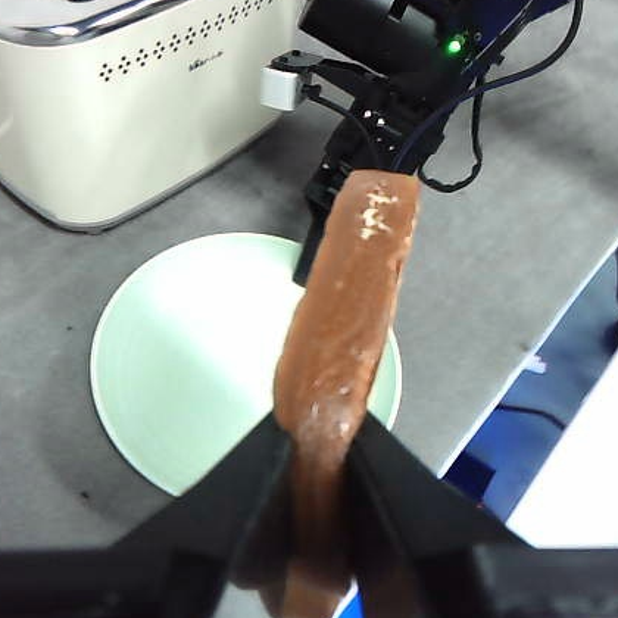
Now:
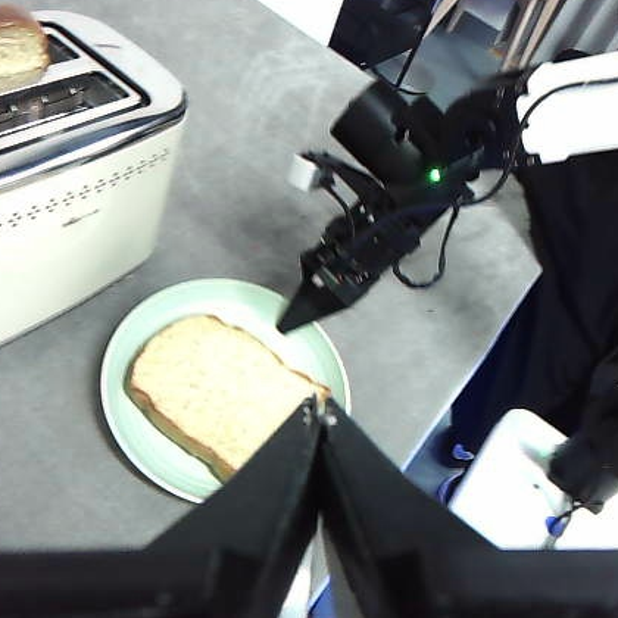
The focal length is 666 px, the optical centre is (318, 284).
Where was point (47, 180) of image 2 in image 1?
[167, 12]
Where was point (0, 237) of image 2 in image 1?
[131, 78]
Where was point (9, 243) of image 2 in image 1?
[140, 86]
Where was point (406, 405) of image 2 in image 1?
[566, 246]
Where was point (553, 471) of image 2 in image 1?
out of view
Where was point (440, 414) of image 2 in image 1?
[606, 253]
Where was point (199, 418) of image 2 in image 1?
hidden
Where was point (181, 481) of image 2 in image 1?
hidden
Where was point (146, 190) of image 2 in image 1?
[268, 32]
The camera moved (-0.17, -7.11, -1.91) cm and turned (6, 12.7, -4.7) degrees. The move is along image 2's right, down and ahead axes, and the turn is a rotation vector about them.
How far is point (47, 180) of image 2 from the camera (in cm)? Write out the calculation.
Match in image 1: (167, 12)
Lens distortion: small
Corrected for the turn = (167, 12) rotated by (-6, -12.7, 4.7) degrees = (32, 56)
Shift in y = 56 − 180 = -124 px
Pixels from centre = 56 − 284 = -228 px
Depth = (focal length × move down − pixels from centre × move ahead) ÷ shift = (666 × (-7.11) − (-228) × (-1.91)) ÷ (-124) = (-4735.26 − 435.48) ÷ (-124) = -5170.74 ÷ (-124) = 41.7 cm
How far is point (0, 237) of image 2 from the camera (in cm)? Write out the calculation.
Match in image 1: (131, 78)
Lens distortion: small
Corrected for the turn = (131, 78) rotated by (-6, -12.7, 4.7) degrees = (-17, 116)
Shift in y = 116 − 237 = -121 px
Pixels from centre = 116 − 284 = -168 px
Depth = (focal length × move down − pixels from centre × move ahead) ÷ shift = (666 × (-7.11) − (-168) × (-1.91)) ÷ (-121) = (-4735.26 − 320.88) ÷ (-121) = -5056.14 ÷ (-121) = 41.8 cm
